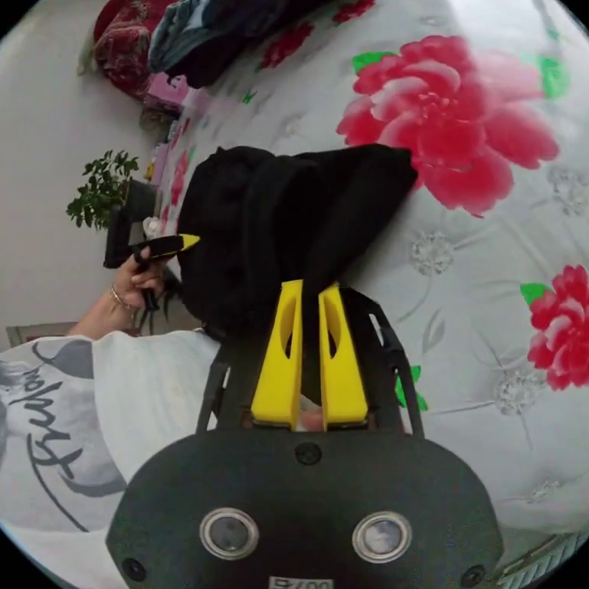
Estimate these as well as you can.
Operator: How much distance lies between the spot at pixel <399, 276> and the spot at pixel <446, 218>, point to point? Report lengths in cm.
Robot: ~5.7 centimeters
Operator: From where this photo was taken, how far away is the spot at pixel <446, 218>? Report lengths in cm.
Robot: ~12.4 centimeters
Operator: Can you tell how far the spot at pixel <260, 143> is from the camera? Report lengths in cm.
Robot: ~27.8 centimeters
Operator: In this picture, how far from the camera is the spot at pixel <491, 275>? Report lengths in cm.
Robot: ~10.5 centimeters
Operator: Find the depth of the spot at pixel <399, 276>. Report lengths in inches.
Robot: ~6.0 inches
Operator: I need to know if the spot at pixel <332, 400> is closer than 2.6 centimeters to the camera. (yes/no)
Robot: No
